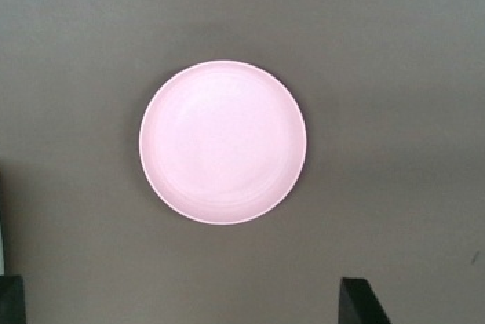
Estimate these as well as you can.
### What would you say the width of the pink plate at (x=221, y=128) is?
197 millimetres.

